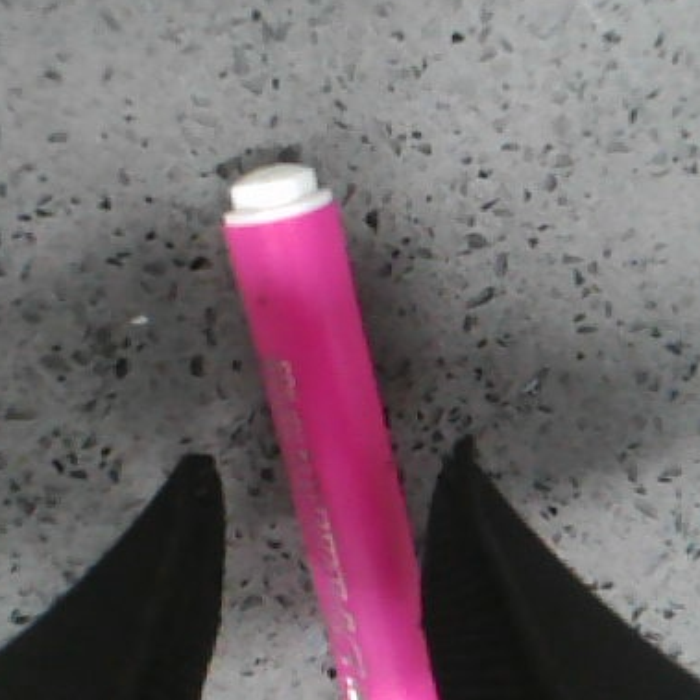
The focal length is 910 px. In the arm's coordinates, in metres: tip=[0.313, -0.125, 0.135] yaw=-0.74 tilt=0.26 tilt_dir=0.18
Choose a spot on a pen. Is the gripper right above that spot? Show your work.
Pen: pixel (305, 394)
Going straight down, the gripper lands at: (318, 494)
Gap right in the image: about -0.002 m
Gap up in the image: about 0.014 m
Image right, in the arm's axes = (cos(yaw), sin(yaw)) = (cos(-0.74), sin(-0.74)) = (0.738, -0.674)
Image up, in the arm's axes = (-sin(yaw), cos(yaw)) = (0.674, 0.738)
Move = gap right * image right + gap up * image up = -0.002 * (0.738, -0.674) + 0.014 * (0.674, 0.738) = (0.008, 0.012) m
New position = tip + move = (0.313, -0.125) + (0.008, 0.012) = (0.321, -0.113) m
Distance to move = sqrt(0.008^2 + 0.012^2) = 0.014 m
Lined up (within 0.02 m)? 0.014 < 0.02, so yes
